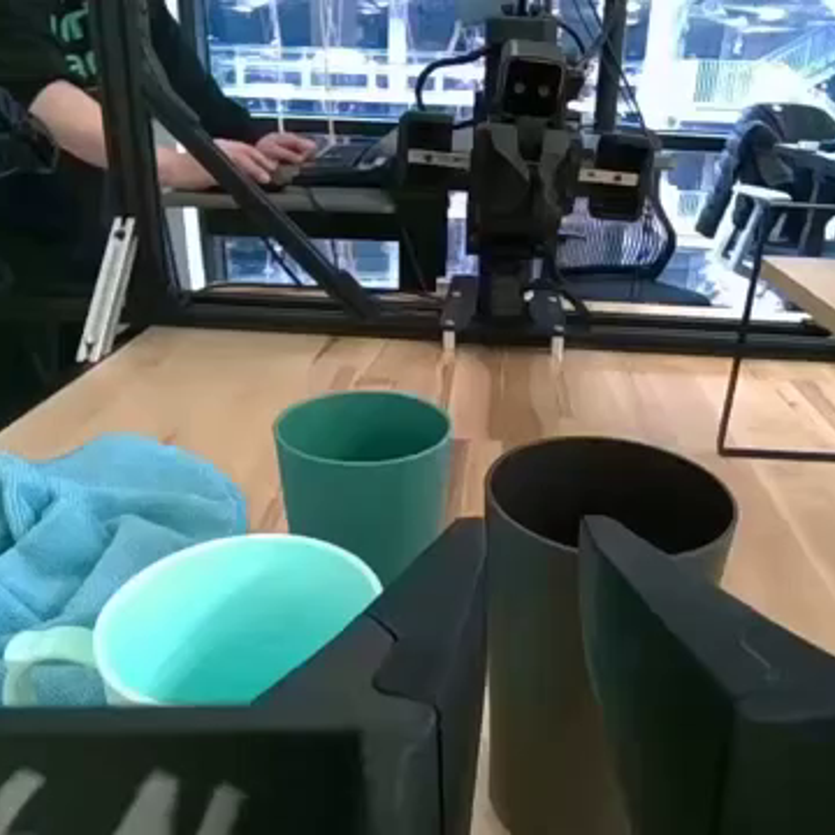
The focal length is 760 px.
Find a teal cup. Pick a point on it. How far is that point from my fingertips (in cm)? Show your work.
Where the fingertips would meet: at (540, 548), depth ≈ 10.9 cm
Teal cup: at (358, 439), depth ≈ 37.4 cm
Ahead = object depth − fingertip depth = 37.4 − 10.9 = 26.5 cm
Right of the fingertips ≈ -6.5 cm
Down from the fingertips ≈ -0.9 cm
Total distance = √(ahead² + right² + down²) = √(26.5² + (-6.5)² + (-0.9)²) = 27.3 cm
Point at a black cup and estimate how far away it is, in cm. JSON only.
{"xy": [564, 478], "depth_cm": 26.5}
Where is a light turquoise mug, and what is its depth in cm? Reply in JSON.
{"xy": [226, 615], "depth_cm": 27.1}
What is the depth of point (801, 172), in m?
3.09
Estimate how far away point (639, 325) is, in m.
0.82
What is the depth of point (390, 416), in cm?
37.1
